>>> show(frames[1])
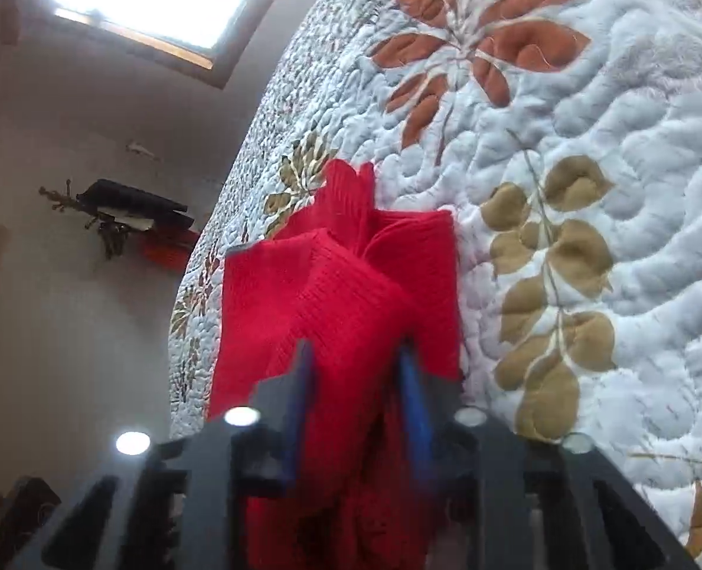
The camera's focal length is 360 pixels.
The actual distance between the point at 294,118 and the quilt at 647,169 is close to 35 centimeters.
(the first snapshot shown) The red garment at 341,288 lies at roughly 13 centimeters from the camera.
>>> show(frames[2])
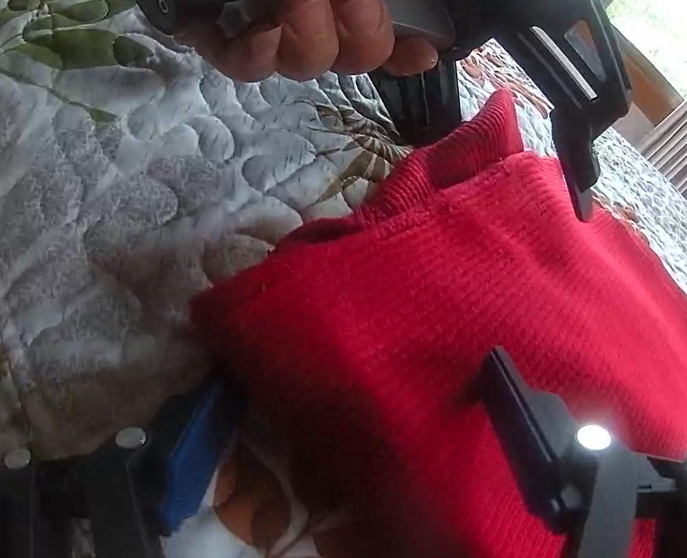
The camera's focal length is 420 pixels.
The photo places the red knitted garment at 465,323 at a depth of 13 centimeters.
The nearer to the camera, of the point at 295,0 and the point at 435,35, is the point at 295,0.
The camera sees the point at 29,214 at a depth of 11 centimeters.
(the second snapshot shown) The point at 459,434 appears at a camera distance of 11 centimeters.
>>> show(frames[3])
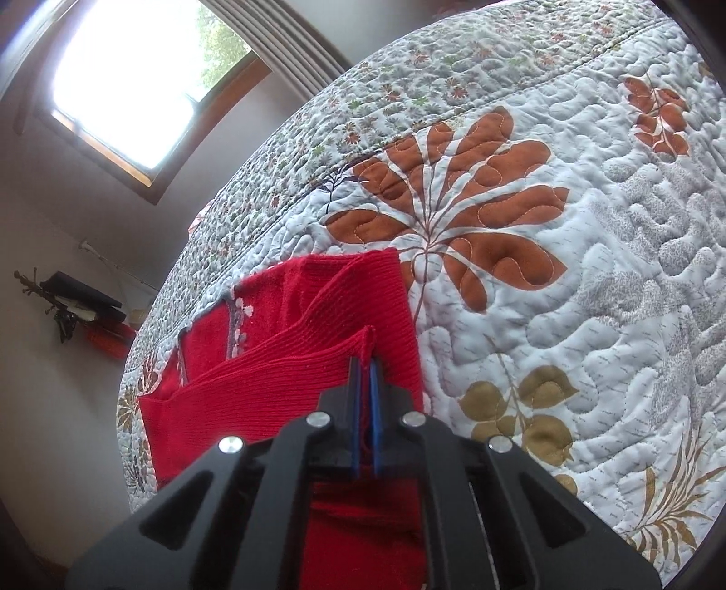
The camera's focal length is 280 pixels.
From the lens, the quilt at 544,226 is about 12 centimeters away.
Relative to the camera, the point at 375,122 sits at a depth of 20 centimeters.
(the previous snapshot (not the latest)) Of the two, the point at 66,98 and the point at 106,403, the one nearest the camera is the point at 106,403.
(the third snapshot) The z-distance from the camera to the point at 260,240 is 26 centimeters.
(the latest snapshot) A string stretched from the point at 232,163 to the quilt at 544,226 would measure 207 centimeters.
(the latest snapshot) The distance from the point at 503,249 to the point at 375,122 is 16 centimeters.
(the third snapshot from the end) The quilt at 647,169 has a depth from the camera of 8 centimeters.
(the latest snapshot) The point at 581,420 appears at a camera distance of 8 centimeters.
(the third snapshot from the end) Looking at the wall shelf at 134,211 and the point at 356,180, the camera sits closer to the point at 356,180.
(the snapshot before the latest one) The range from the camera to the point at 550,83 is 15 centimeters.
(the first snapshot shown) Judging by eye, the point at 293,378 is 10 centimeters from the camera.
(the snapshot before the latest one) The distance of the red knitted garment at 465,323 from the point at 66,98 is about 17 centimeters.
